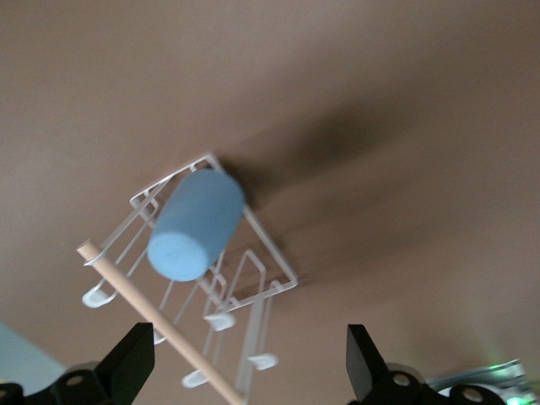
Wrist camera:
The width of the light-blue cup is 7.1 cm.
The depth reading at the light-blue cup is 28.5 cm.
